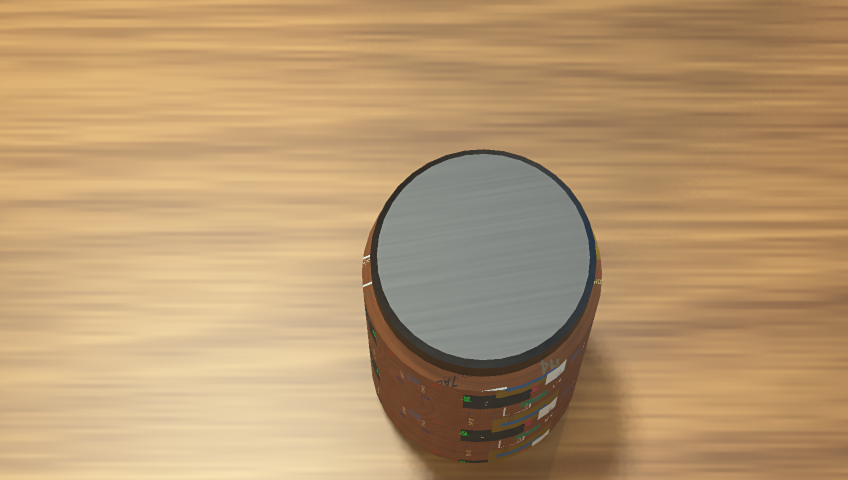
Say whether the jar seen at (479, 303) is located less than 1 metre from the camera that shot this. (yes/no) yes
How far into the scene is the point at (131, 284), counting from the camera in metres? 0.856 metres
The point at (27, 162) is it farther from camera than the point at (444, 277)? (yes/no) yes
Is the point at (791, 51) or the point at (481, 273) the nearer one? the point at (481, 273)
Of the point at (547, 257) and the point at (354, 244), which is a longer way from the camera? the point at (354, 244)
